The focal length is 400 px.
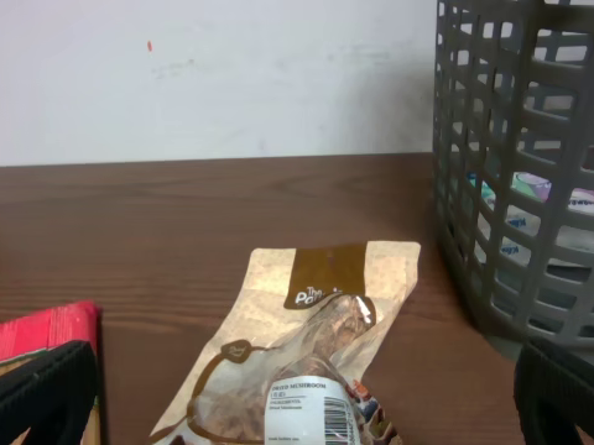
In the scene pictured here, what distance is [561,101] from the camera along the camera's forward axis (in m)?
0.196

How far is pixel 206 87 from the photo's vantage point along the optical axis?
57.1cm

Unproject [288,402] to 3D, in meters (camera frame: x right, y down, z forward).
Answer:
(-0.004, 0.096, 0.212)

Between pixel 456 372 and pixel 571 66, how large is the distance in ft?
0.681

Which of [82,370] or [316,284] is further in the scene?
[316,284]

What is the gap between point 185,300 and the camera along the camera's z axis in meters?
0.356

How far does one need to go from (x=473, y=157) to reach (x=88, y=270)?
36.5 centimetres

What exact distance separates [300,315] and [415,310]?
97 mm

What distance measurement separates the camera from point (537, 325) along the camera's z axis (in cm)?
26.7

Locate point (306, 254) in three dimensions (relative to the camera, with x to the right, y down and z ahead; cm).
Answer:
(0.8, 3.0, 38.2)

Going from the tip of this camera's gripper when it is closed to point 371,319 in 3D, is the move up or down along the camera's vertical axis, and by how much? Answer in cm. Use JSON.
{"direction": "down", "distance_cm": 3.5}

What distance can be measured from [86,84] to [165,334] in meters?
0.430

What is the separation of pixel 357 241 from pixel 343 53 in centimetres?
27.6

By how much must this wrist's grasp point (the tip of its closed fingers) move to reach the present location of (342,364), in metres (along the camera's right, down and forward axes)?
(0.033, 0.059, 0.169)

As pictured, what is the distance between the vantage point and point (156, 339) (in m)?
0.319

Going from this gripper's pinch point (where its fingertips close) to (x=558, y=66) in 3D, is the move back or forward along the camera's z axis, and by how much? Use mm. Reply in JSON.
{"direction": "forward", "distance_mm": 81}

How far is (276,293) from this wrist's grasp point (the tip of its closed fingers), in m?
0.259

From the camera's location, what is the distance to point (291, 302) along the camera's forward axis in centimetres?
34.2

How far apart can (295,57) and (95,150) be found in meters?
0.343

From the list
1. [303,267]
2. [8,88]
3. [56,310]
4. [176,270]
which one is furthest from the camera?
[8,88]

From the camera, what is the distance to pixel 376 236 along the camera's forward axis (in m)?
0.433

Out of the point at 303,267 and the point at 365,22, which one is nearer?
the point at 303,267

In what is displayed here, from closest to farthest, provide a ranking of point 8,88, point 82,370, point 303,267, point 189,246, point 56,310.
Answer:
point 82,370 < point 56,310 < point 303,267 < point 189,246 < point 8,88

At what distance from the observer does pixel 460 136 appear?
29.6 centimetres

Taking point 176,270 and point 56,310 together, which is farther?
point 176,270

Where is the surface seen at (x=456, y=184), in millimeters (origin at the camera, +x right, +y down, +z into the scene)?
(128, -30, 328)

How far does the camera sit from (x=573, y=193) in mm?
211
